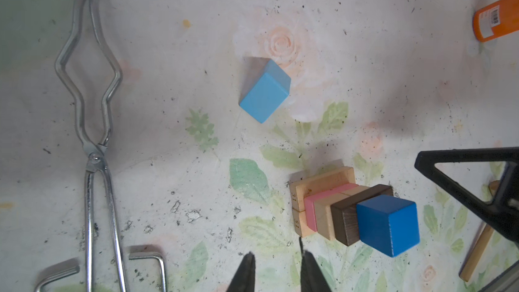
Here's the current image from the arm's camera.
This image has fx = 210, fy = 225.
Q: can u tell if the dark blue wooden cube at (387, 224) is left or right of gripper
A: right
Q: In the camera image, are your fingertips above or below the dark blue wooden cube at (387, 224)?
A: below
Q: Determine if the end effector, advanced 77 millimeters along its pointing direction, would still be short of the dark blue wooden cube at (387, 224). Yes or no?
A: no
